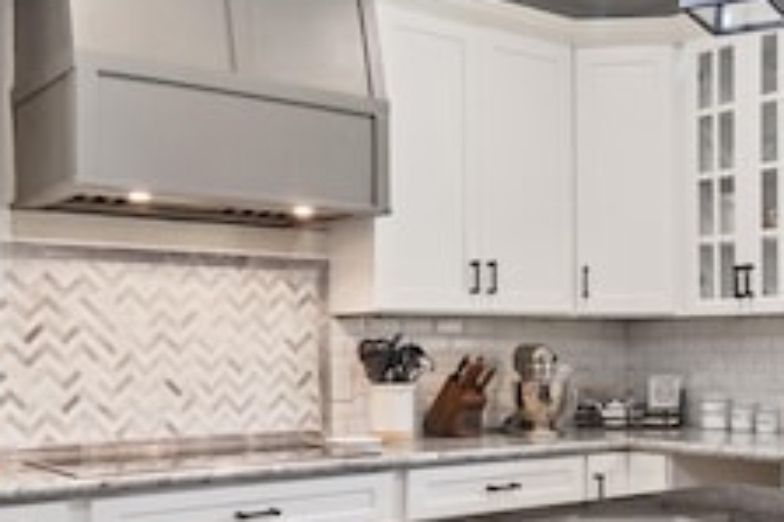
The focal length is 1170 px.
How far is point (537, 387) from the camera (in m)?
4.617
